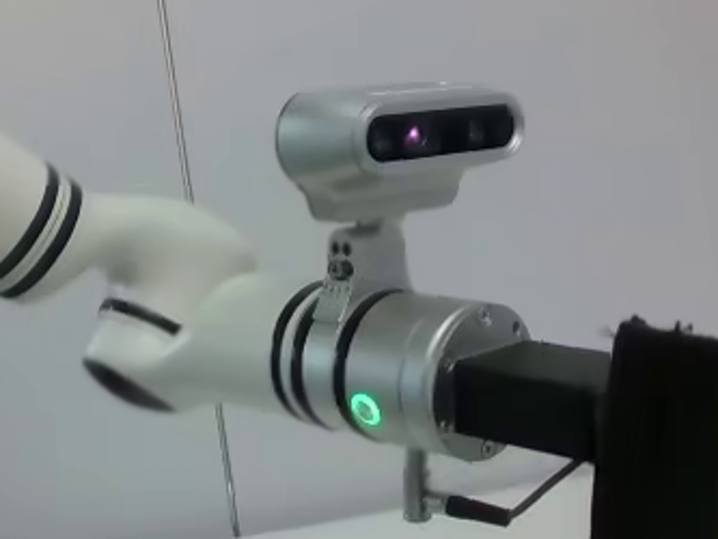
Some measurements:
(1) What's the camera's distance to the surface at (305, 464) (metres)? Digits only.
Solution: 0.930
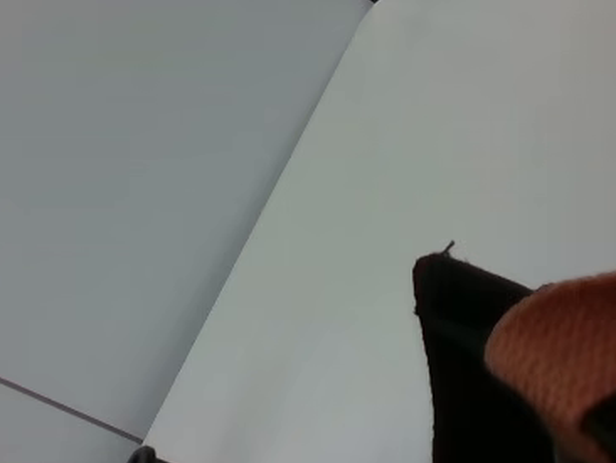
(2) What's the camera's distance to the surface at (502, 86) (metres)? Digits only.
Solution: 0.616
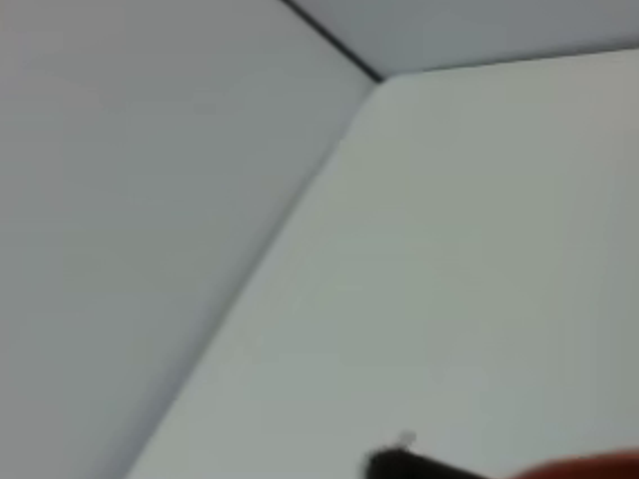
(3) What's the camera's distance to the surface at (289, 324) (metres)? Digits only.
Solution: 0.754
